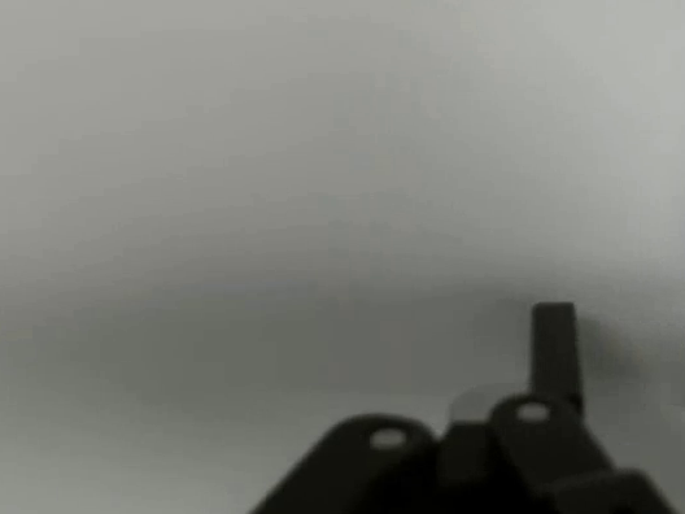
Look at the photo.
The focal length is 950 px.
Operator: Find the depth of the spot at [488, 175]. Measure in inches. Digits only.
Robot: 6.4
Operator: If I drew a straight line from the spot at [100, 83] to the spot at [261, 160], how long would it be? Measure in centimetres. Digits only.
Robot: 2.6
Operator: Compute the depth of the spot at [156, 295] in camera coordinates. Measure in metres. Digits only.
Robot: 0.166
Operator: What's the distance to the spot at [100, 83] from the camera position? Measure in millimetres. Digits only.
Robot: 159
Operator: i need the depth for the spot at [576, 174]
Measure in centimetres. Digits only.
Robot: 16.2
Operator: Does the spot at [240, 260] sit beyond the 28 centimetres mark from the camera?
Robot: No.
